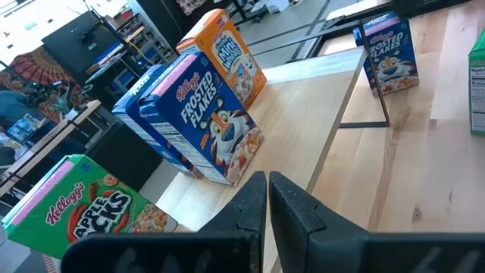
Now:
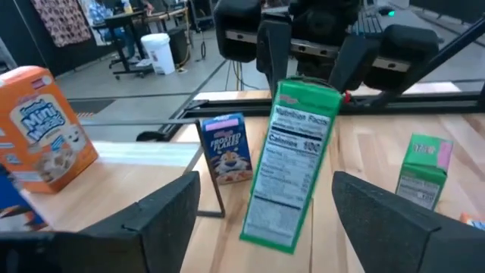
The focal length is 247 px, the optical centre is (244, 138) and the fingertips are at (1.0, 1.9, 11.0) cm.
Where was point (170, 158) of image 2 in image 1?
[335, 66]
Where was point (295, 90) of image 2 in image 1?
out of view
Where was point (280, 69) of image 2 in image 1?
out of view
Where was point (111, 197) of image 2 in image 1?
[286, 112]
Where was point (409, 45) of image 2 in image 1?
out of view
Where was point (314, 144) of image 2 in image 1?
out of view
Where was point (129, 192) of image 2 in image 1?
[300, 105]
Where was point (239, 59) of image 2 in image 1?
out of view
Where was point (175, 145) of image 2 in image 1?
[336, 55]
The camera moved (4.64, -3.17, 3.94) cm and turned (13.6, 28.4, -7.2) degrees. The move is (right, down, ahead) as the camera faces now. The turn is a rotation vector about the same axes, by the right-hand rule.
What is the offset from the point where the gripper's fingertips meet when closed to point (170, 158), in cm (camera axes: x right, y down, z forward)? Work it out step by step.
Same point in image 1: (335, 66)
Lens distortion: small
With the camera's turn undone = (335, 66) rotated by (-13.6, -28.4, 7.2) degrees = (211, 133)
Shift in x = 211 − 170 = 41 px
Pixels from centre = 211 − 244 = -33 px
Depth = (focal length × move right − pixels from centre × move ahead) / shift = (247 × 4.64 − (-33) × 3.94) / 41 = (1146.08 − (-130.02)) / 41 = 1276.1 / 41 = 31.1 cm
Right of the camera = (x − centre x) × depth / focal length = (170 − 244) × 31.1 / 247 = -9.3 cm
Down from the camera = (y − centre y) × depth / focal length = (158 − 138) × 31.1 / 247 = 2.5 cm
Offset = (right, down, depth) − fingertips = (-9.3, 2.5, 31.1) − (1.0, 1.9, 11.0) = (-10.3, 0.6, 20.1) cm
Would closing now pinch that exact spot? no
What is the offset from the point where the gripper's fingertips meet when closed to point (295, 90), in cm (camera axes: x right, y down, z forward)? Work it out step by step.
Same point in image 1: out of view, so can't triangulate
Depth ≈ 14.7 cm
Right of the camera = (x − centre x) × depth / focal length = (295 − 244) × 14.7 / 247 = 3.0 cm
Down from the camera = (y − centre y) × depth / focal length = (90 − 138) × 14.7 / 247 = -2.9 cm
Offset = (right, down, depth) − fingertips = (3.0, -2.9, 14.7) − (1.0, 1.9, 11.0) = (2.0, -4.8, 3.7) cm
Would closing now pinch that exact spot? no
